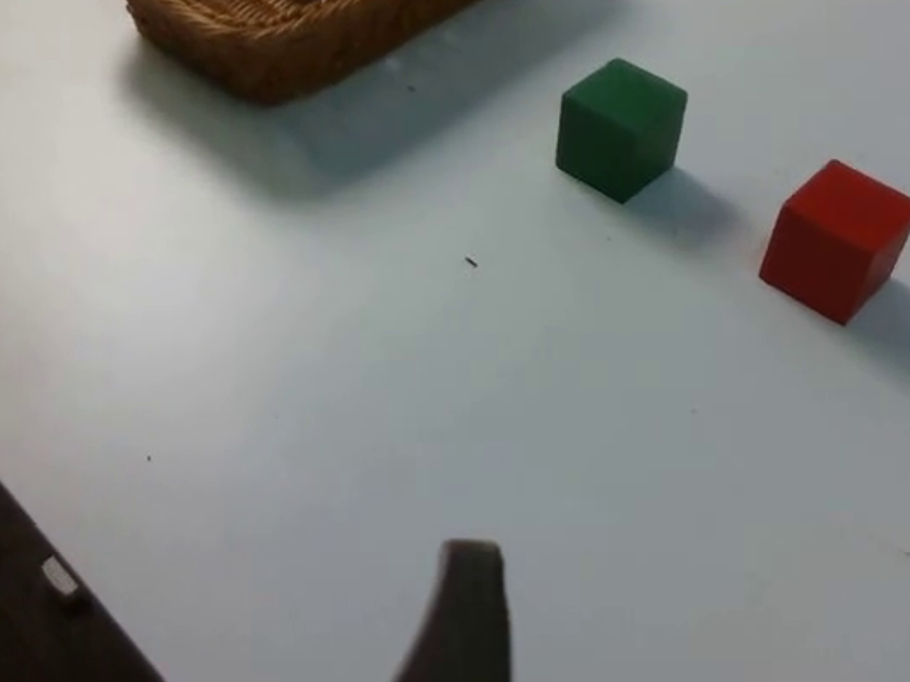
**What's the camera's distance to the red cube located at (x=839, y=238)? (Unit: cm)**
It's about 49.5 cm away.

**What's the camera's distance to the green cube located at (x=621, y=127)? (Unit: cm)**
It's about 55.4 cm away.

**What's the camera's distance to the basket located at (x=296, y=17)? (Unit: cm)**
It's about 58.2 cm away.

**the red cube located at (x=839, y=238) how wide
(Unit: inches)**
Roughly 2.6 in.

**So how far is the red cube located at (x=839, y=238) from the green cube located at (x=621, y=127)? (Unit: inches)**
roughly 4.9 in

